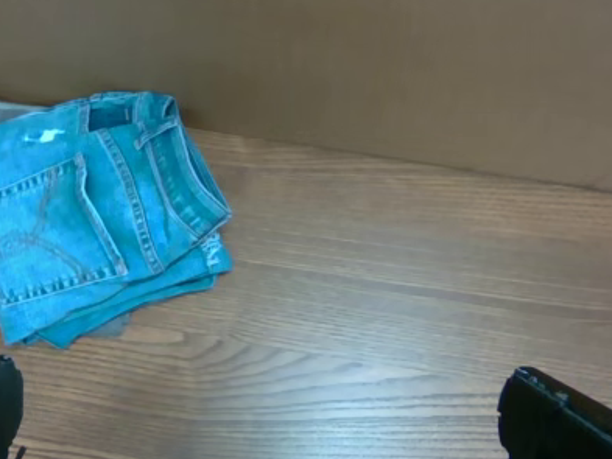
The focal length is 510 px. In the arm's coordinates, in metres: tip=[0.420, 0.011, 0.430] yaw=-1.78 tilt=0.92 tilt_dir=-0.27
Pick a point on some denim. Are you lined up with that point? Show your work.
Denim: at (95, 207)
Going straight down, the gripper lands at: (226, 445)
Error right in the image ≈ -0.137 m
Error up in the image ≈ 0.205 m
Image right, in the arm's axes = (cos(yaw), sin(yaw)) = (cos(-1.78), sin(-1.78)) = (-0.208, -0.978)
Image up, in the arm's axes = (-sin(yaw), cos(yaw)) = (0.978, -0.208)
Move = error right * image right + error up * image up = -0.137 * (-0.208, -0.978) + 0.205 * (0.978, -0.208) = (0.229, 0.091) m
Goal = tip + move = (0.420, 0.011) + (0.229, 0.091) = (0.649, 0.102) m
Length of the move = sqrt(0.229^2 + 0.091^2) = 0.246 m
Lined up (within 0.02 m)? 0.246 >= 0.02, so no
